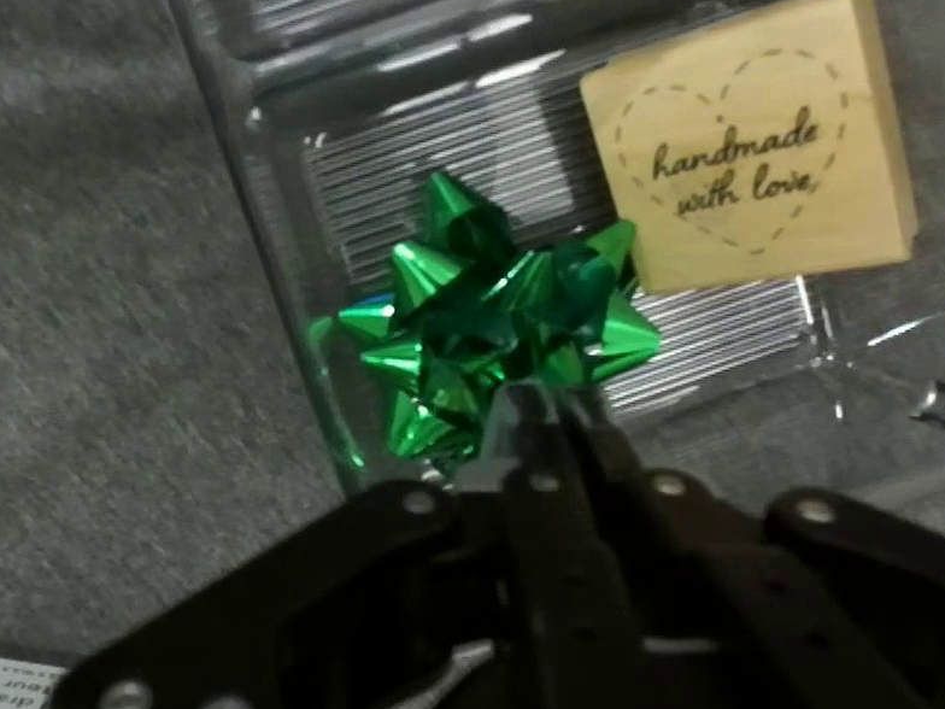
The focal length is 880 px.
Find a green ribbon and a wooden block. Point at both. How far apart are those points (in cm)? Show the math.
Green ribbon: pixel (517, 310), depth ≈ 17.5 cm
Wooden block: pixel (746, 144), depth ≈ 17.0 cm
Offset across the image ≈ 5.3 cm
Depth offset = 17.5 - 17.0 = 0.5 cm
Distance = √(offset across the image² + depth offset²) = √(5.3² + 0.5²) = 5.3 cm
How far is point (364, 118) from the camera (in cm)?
20.0
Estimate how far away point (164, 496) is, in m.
0.21
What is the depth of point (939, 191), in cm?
21.7
